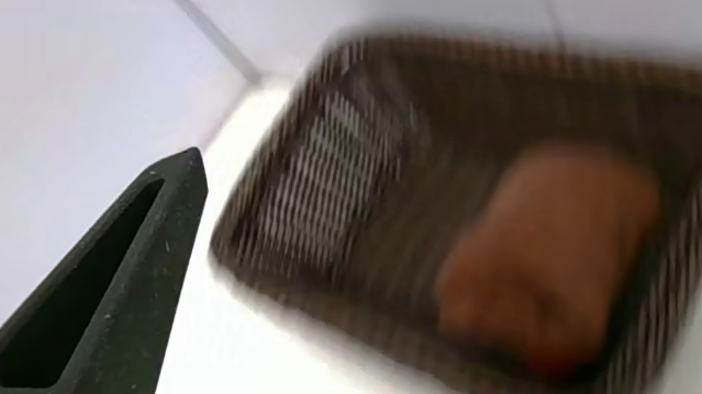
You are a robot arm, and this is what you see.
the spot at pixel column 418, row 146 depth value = 551 mm
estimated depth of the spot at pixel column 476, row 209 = 498 mm
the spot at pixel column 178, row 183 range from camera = 114 mm
